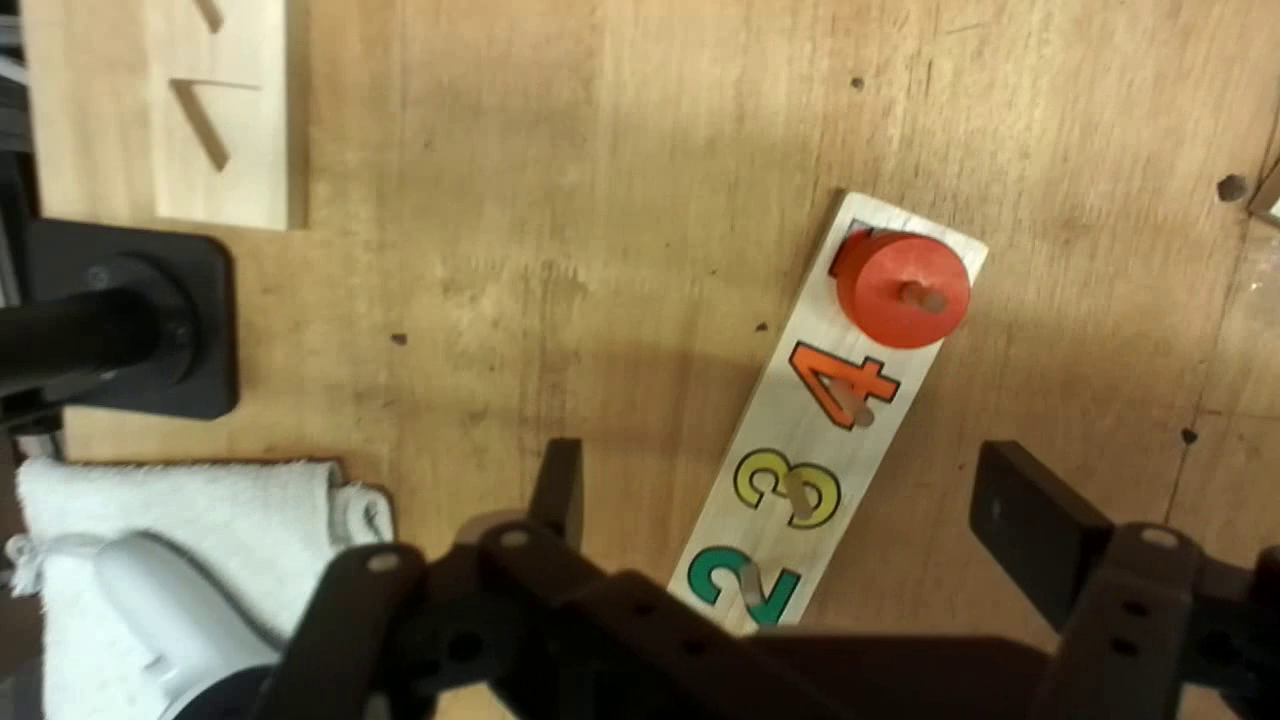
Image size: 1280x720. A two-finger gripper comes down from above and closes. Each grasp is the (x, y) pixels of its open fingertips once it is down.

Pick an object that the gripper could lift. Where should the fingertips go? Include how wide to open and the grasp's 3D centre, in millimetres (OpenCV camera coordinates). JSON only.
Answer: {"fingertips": [[853, 363], [938, 206]], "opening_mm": 59, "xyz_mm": [86, -27, 252]}

